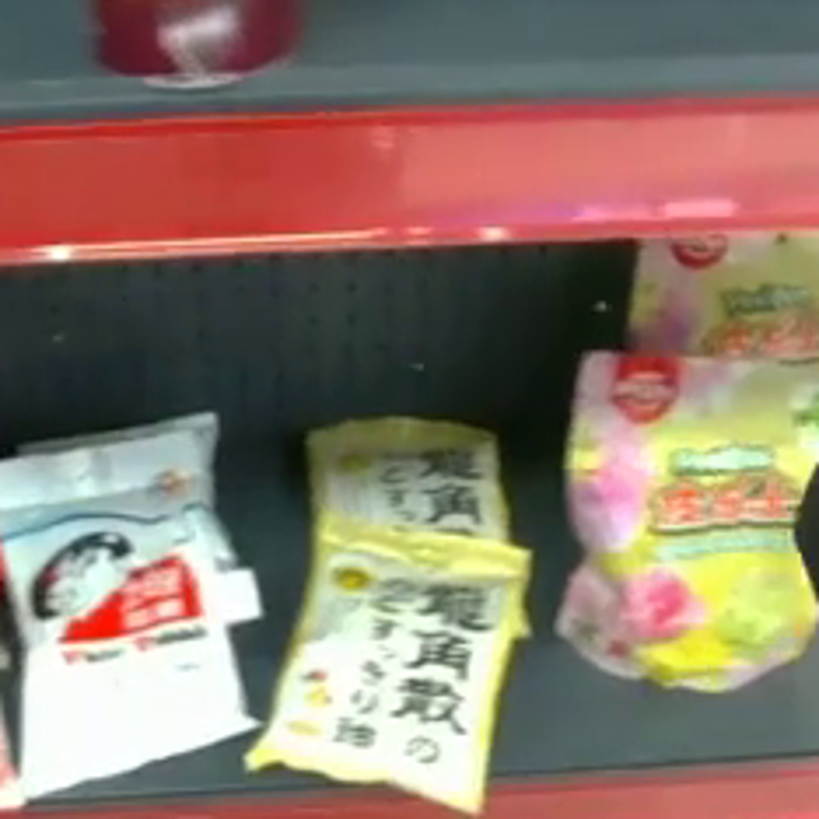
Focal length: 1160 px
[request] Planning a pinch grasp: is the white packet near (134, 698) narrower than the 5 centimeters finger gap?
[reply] Nope.
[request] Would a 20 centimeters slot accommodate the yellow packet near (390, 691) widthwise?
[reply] Yep.
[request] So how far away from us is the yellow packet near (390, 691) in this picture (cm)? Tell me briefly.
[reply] Close to 66.8 centimeters.
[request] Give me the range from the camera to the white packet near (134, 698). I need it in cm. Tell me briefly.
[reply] The white packet near (134, 698) sits about 66.9 centimeters away.
